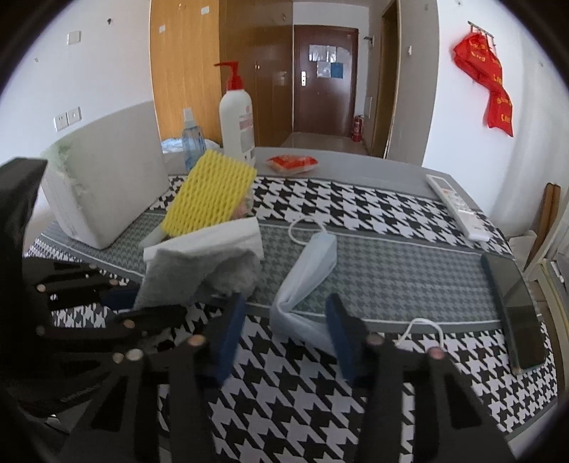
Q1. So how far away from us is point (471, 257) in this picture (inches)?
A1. 8.0 in

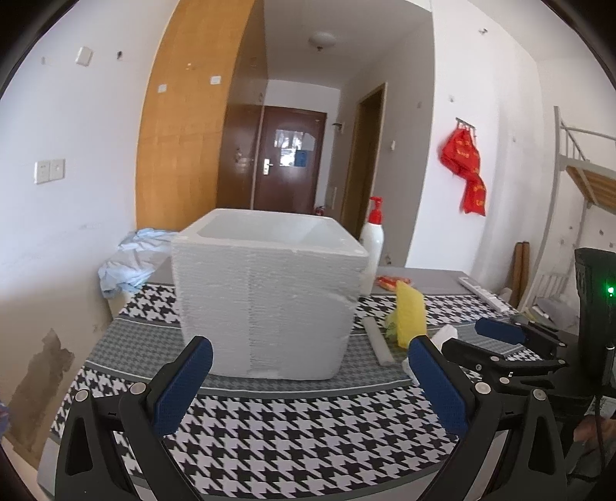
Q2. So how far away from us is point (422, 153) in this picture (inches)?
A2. 51.9 in

